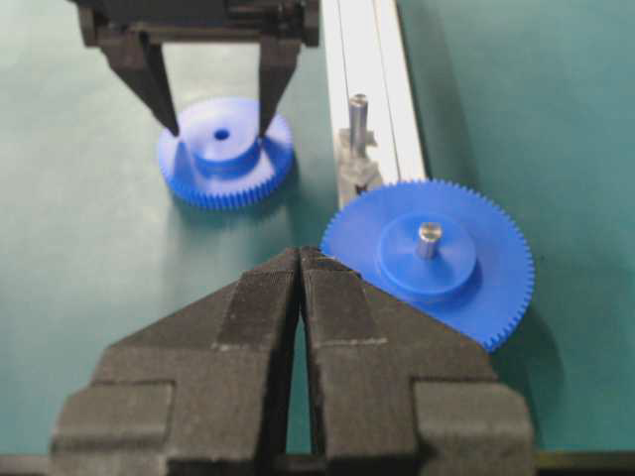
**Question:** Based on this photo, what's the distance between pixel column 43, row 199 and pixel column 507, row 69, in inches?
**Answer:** Approximately 14.7 inches

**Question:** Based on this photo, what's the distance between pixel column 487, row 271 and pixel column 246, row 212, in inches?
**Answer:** Approximately 7.0 inches

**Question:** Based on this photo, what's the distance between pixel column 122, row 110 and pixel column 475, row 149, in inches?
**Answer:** Approximately 11.0 inches

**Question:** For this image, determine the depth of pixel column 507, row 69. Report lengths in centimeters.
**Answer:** Approximately 51.8 centimeters

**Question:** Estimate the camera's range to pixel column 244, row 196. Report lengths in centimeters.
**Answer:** Approximately 45.0 centimeters

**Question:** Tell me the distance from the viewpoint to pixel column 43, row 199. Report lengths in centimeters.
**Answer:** Approximately 47.1 centimeters

